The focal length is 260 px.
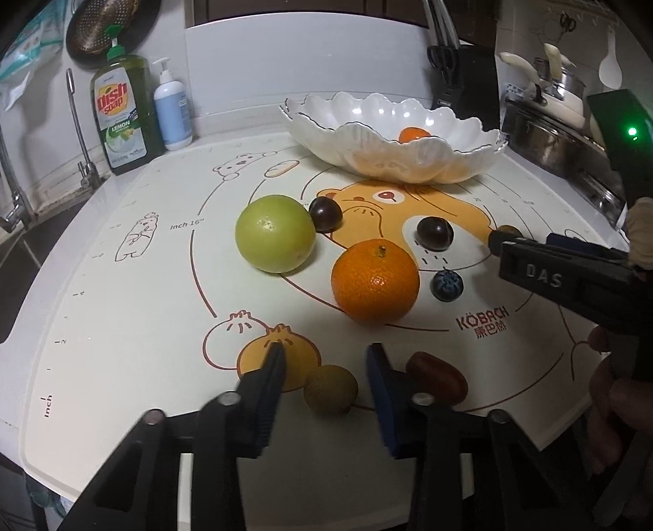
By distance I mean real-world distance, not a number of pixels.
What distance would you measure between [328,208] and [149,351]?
15.5 centimetres

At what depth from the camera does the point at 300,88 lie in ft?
1.456

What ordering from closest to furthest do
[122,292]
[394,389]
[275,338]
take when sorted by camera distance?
[394,389], [275,338], [122,292]

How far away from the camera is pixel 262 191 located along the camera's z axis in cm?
25.3

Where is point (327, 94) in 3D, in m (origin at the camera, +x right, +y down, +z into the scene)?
(0.002, -0.356, 0.463)

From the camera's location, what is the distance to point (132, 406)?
0.322 ft

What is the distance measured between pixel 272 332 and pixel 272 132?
399mm

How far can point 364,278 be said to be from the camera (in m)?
0.122

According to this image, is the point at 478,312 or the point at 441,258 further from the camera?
the point at 441,258

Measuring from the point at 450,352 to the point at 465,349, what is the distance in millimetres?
11

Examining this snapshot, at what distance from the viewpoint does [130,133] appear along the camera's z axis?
312 mm

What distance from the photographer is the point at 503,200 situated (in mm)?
266

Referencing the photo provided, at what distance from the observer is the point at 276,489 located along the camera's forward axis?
79 mm

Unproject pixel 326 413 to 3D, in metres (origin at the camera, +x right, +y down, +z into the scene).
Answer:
(0.000, 0.063, 0.100)

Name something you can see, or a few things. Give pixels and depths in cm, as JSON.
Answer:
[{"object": "white pump bottle", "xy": [172, 112], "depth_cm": 34.7}, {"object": "pale baking mat", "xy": [128, 292], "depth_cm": 15.6}, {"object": "blueberry", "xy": [447, 285], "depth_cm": 14.7}, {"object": "dark plum", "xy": [326, 213], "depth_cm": 18.9}]

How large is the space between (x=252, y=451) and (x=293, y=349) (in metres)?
0.073

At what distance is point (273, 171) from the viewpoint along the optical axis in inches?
11.33

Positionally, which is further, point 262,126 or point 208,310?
point 262,126
